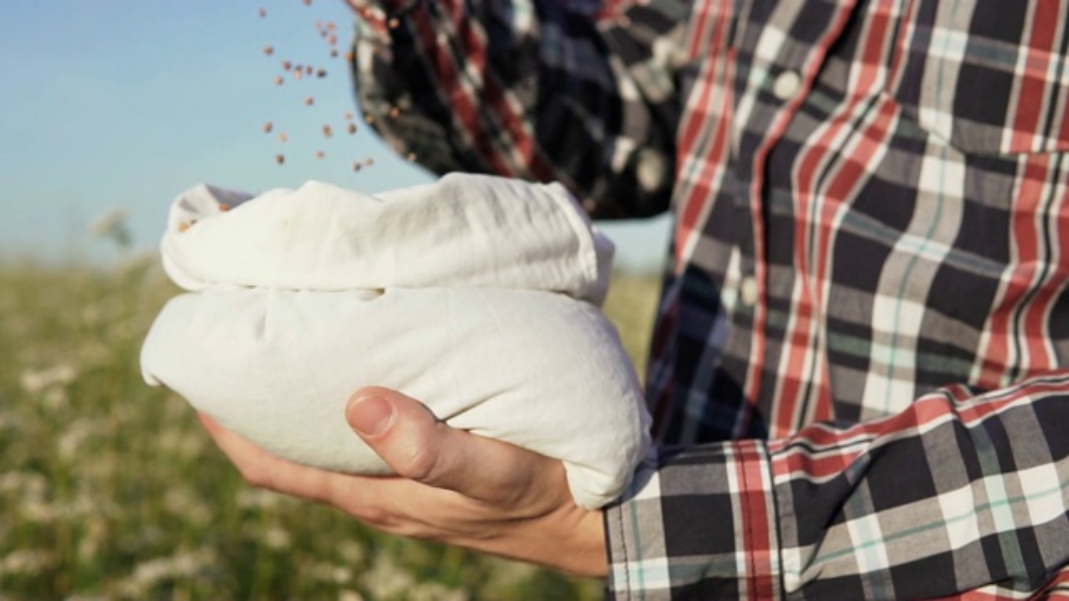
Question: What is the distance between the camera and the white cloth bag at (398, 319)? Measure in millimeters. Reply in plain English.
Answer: Seen from the camera, the white cloth bag at (398, 319) lies at a depth of 726 millimetres.

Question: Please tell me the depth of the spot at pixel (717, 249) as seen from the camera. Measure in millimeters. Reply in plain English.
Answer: Seen from the camera, the spot at pixel (717, 249) lies at a depth of 961 millimetres.

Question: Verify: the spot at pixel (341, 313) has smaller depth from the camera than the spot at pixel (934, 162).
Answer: Yes.

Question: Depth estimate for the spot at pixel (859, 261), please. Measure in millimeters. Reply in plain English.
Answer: As far as I can tell, the spot at pixel (859, 261) is 852 millimetres from the camera.

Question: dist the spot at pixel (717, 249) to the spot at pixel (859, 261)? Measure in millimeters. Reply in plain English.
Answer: The estimated distance from the spot at pixel (859, 261) to the spot at pixel (717, 249) is 124 millimetres.

